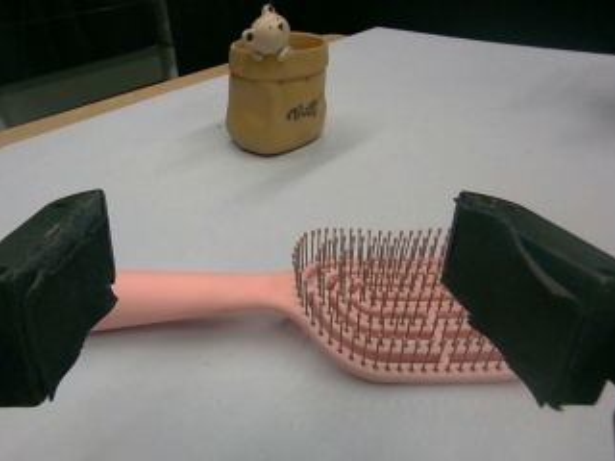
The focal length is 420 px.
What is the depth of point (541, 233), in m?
0.077
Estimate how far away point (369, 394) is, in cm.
16.7
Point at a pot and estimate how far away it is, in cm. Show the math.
Pixel: (277, 93)
Edge pixels: (230, 77), (324, 82)
Size in the image = sqrt((324 - 230)^2 + (82 - 77)^2) = 94 px
Real size: about 7.3 cm
Distance = focal length * real size / size in the image = 420 * 7.3 / 94 = 32.6 cm
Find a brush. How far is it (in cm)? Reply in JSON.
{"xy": [344, 308], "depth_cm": 17.9}
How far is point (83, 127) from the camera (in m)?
0.410
